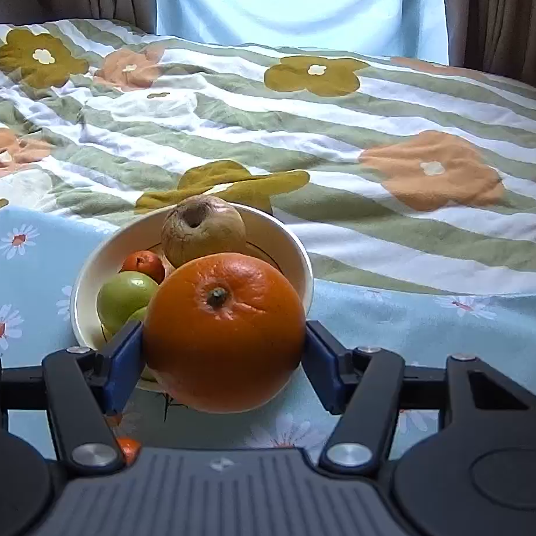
- Depth check: which is nearer the camera, the light blue daisy-print cloth or the flowered duvet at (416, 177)?
= light blue daisy-print cloth
- Measure the width of the large round orange from the image. [metres] Just the number.
= 0.047
